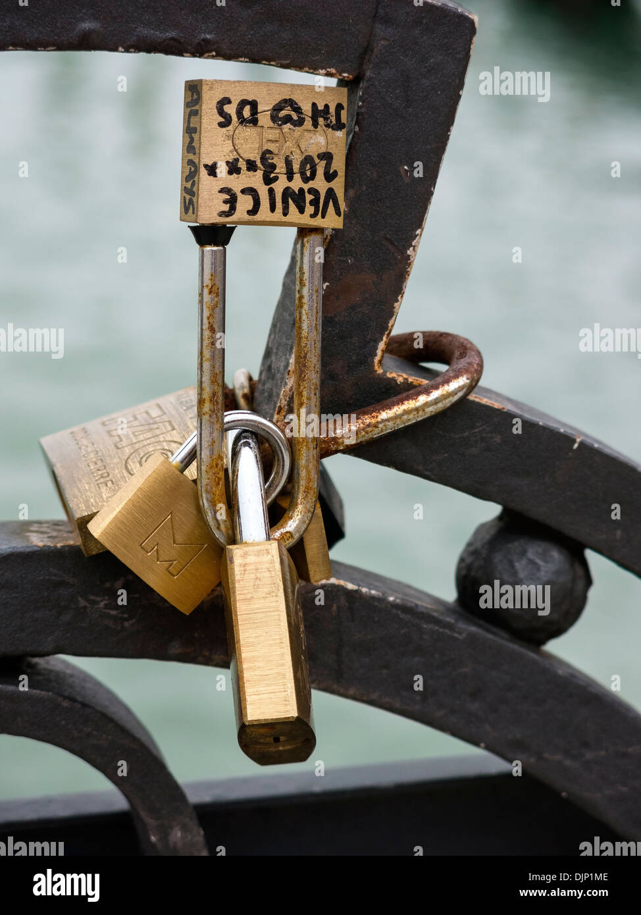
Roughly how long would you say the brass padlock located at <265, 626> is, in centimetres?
7.6 cm

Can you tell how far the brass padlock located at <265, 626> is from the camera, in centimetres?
33.8 cm

